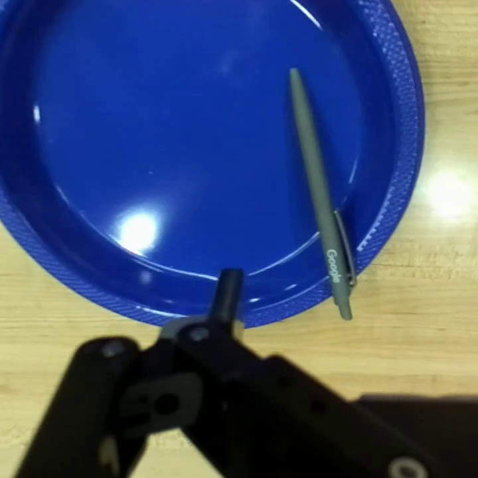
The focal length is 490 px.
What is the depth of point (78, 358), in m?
0.104
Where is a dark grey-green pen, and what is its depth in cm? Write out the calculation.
Pixel: (315, 179)
Edge pixels: (295, 68), (352, 318)
Apparent size = sqrt((352 - 295)**2 + (318 - 68)**2) = 256 px
Physical size ~ 13.9 cm
Depth = focal length * physical size / apparent size = 490 * 13.9 / 256 = 26.6 cm
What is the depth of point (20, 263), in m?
0.294
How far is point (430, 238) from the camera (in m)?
0.294
